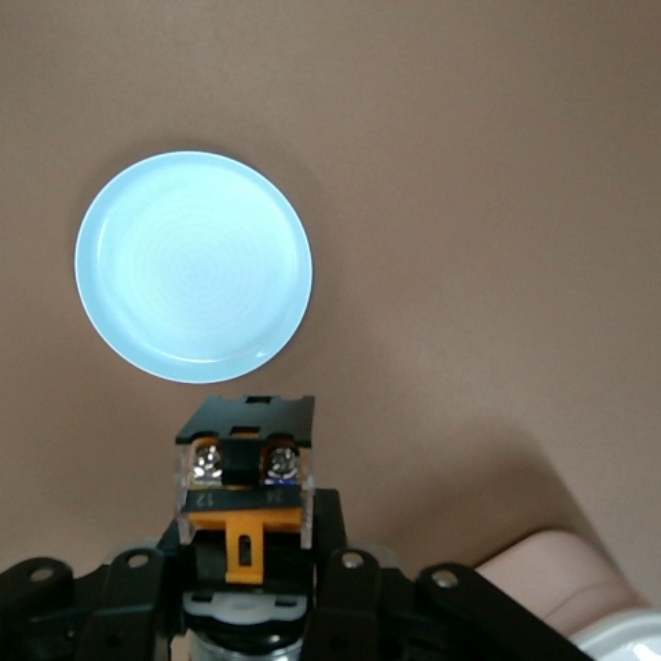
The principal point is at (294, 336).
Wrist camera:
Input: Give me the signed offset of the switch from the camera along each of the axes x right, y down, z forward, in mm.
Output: (-11, 33, 118)
